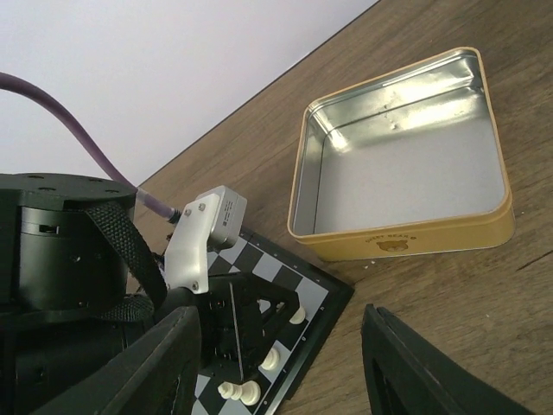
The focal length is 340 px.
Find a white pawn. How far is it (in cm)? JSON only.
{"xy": [248, 392], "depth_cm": 29.4}
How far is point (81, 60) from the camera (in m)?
0.52
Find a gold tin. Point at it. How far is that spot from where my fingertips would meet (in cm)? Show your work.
Where the fingertips would meet: at (280, 329), depth ≈ 9.5 cm
Gold tin: at (400, 175), depth ≈ 34.8 cm
Forward = object depth - fingertip depth = 34.8 - 9.5 = 25.3 cm
Right of the fingertips ≈ 12.8 cm
Down from the fingertips ≈ -6.8 cm
Distance = sqrt(forward^2 + right^2 + down^2) = sqrt(25.3^2 + 12.8^2 + (-6.8)^2) = 29.2 cm
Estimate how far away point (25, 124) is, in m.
0.57
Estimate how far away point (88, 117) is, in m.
0.59
